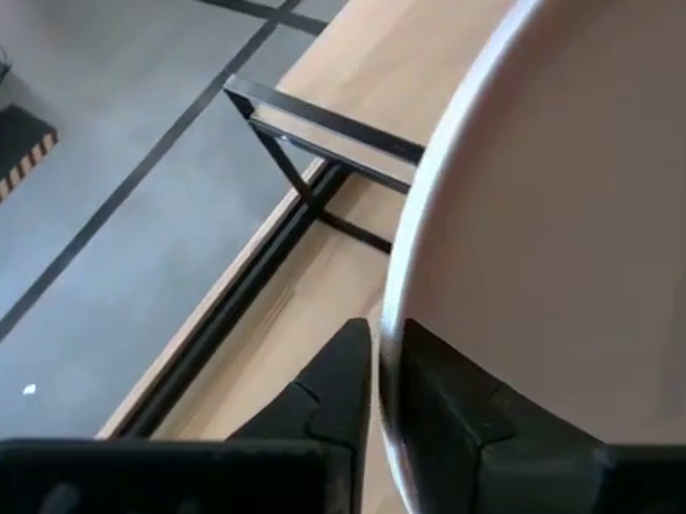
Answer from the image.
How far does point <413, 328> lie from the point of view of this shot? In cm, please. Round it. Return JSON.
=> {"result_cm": 10}
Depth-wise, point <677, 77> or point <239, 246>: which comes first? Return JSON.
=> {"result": "point <677, 77>"}
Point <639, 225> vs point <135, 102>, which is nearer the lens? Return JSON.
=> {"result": "point <639, 225>"}
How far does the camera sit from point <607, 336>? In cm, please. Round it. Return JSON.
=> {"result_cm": 13}
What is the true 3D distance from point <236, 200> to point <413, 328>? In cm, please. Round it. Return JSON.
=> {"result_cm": 167}
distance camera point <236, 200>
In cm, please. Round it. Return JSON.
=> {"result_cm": 171}
